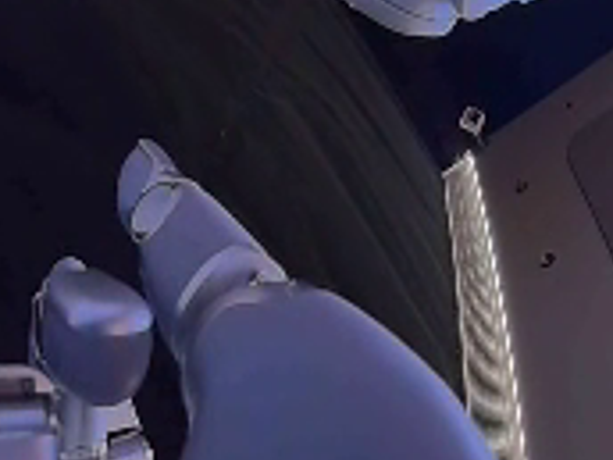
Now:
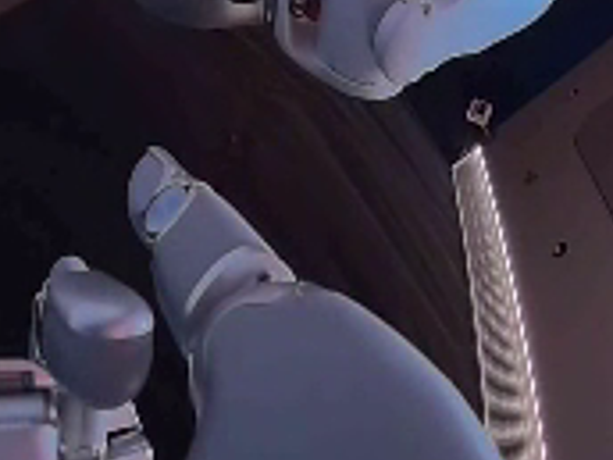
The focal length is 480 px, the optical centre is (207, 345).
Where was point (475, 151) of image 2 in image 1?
[467, 158]
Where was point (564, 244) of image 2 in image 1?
[553, 255]
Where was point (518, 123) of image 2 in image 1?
[510, 133]
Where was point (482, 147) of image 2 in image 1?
[474, 156]
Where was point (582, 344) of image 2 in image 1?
[567, 355]
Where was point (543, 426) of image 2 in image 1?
[525, 435]
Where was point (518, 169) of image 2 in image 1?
[509, 178]
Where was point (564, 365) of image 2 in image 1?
[549, 375]
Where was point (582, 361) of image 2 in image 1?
[566, 372]
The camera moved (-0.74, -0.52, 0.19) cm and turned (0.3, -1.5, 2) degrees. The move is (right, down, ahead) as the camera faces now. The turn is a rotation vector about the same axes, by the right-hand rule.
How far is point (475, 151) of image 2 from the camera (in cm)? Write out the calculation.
Match in image 1: (467, 158)
Lens distortion: too large to triangulate
Depth by eye ≈ 250.1 cm
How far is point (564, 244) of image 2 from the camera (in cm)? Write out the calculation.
Match in image 1: (553, 255)
Lens distortion: too large to triangulate
Depth by eye ≈ 175.8 cm
